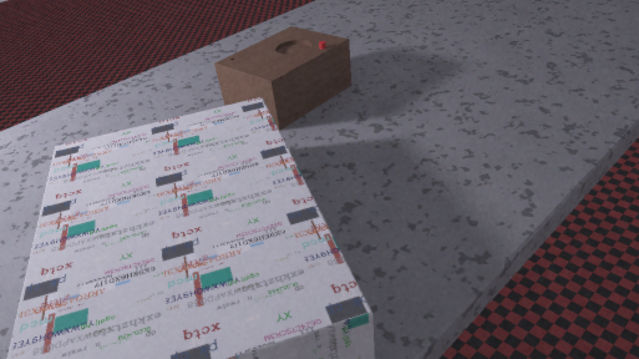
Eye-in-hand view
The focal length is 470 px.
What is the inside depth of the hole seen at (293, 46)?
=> 0.005 m
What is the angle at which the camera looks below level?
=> 36 deg
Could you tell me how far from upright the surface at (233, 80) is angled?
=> 0 deg
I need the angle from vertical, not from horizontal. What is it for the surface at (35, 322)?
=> 90 deg
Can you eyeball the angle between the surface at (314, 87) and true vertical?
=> 0 deg
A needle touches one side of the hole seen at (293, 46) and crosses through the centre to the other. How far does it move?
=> 0.040 m
